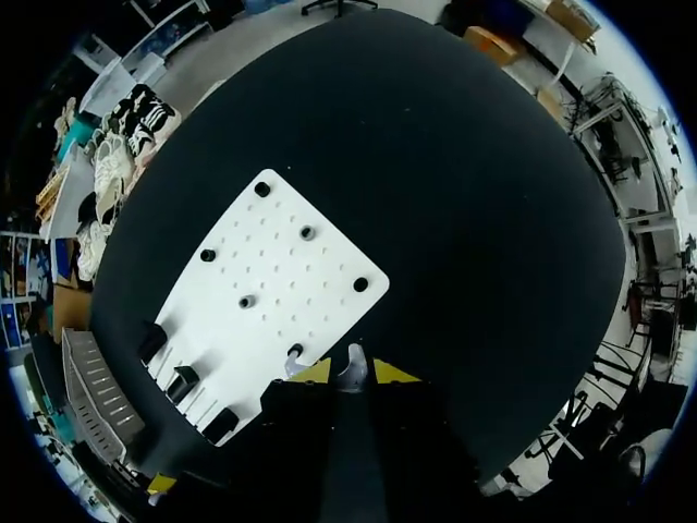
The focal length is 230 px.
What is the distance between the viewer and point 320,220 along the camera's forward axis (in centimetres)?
19.0

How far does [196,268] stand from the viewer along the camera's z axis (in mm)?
191

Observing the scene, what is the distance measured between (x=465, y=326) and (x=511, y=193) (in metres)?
0.152

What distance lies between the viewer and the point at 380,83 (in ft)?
0.644

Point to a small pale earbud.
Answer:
[351,361]

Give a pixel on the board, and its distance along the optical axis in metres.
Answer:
(273, 288), 0.190 metres

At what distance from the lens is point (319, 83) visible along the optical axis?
0.197m

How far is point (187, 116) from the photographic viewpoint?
0.200 meters

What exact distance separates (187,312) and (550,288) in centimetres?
40.3

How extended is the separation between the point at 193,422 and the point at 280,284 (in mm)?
229

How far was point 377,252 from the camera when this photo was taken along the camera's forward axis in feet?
0.646

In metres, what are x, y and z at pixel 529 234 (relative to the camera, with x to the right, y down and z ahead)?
(0.194, -0.043, 0.196)

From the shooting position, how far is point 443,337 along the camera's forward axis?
0.646ft

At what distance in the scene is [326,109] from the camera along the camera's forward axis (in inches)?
7.76

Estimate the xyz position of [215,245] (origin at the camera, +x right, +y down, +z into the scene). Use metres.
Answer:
(-0.132, -0.027, 0.190)

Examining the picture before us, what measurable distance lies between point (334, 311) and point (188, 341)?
6.48 inches
